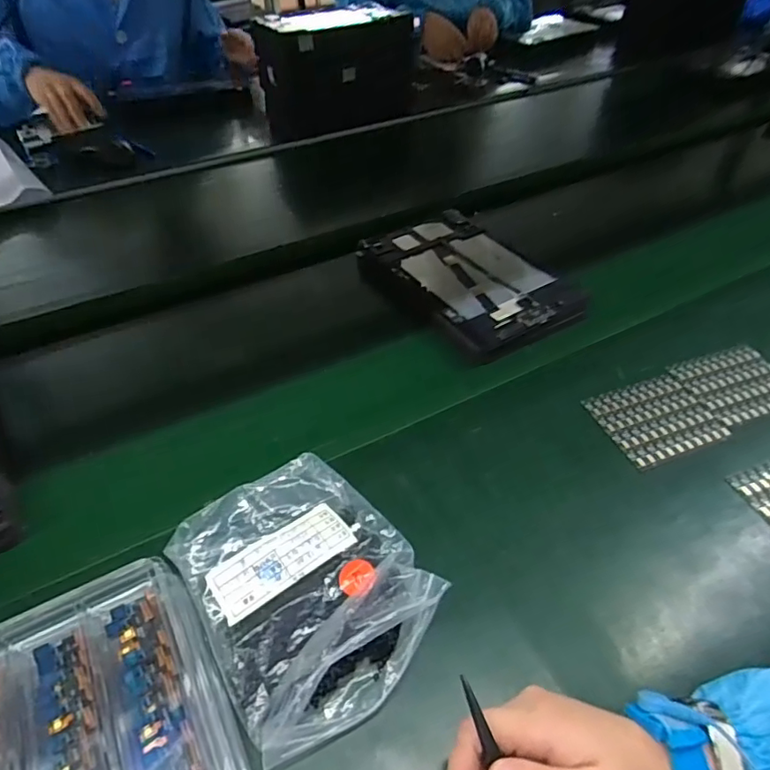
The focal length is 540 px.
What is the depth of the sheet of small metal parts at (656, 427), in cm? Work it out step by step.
Opposite edges: (584, 402), (729, 434)
Physical span ~ 13.3 cm
Span in the image = sqrt((729 - 584)**2 + (434 - 402)**2) = 148 px
Distance = focal length * physical span / span in the image = 540 * 13.3 / 148 = 48.5 cm
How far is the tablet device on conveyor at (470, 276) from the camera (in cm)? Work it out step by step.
Opposite edges: (358, 244), (585, 312)
Physical span ~ 27.1 cm
Span in the image = sqrt((585 - 358)**2 + (312 - 244)**2) = 237 px
Distance = focal length * physical span / span in the image = 540 * 27.1 / 237 = 61.7 cm
